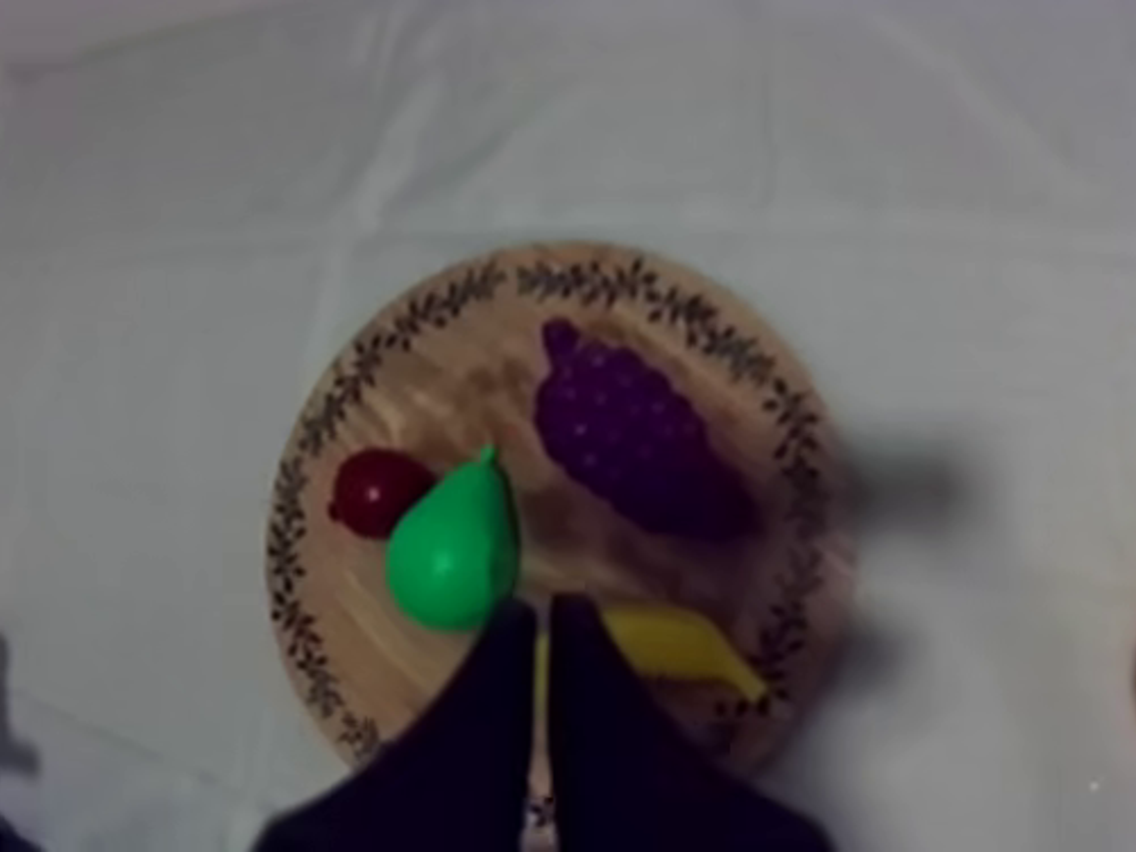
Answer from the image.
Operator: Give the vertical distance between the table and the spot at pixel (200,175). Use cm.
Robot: 0.0 cm.
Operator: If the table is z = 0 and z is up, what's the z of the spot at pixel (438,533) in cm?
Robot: 5.2 cm.
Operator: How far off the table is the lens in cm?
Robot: 40.6 cm.
